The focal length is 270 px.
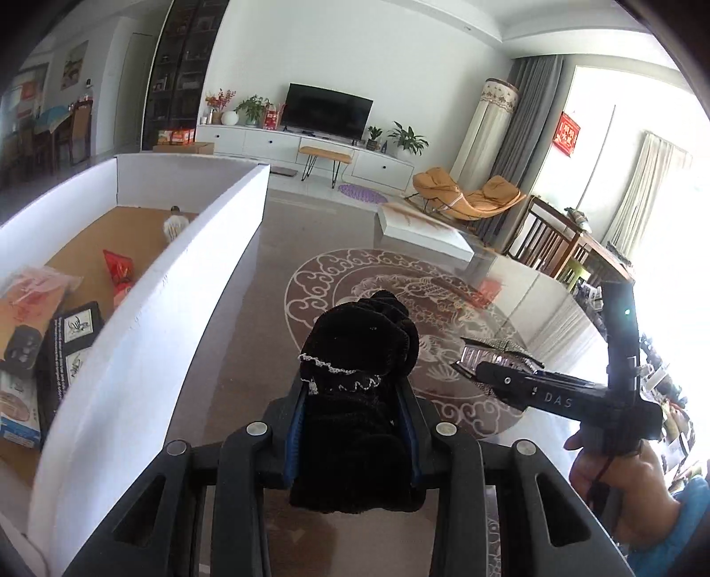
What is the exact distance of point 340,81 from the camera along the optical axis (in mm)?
2091

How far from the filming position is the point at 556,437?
232mm

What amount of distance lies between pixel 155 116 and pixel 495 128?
3.777m

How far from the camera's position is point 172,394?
163mm

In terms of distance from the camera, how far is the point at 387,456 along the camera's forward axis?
0.252 feet

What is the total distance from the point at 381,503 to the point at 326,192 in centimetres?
243.0

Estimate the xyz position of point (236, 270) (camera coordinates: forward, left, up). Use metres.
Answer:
(0.308, 0.133, 0.044)

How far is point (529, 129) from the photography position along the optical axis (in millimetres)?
1746

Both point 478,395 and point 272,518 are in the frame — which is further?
point 478,395

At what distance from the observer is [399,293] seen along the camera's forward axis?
36.2cm

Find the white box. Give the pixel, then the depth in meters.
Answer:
(146, 337), 0.115 meters

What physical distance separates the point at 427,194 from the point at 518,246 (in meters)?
1.047

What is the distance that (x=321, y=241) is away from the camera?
0.419m

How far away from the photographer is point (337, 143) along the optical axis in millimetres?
2396

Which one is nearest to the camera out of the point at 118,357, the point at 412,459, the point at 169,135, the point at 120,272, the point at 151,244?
the point at 412,459

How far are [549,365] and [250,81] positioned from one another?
130.25 inches

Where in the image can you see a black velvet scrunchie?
(361,355)

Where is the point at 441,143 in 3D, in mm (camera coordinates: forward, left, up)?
(2476, -1032, 1801)

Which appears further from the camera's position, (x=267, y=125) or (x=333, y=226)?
(x=267, y=125)
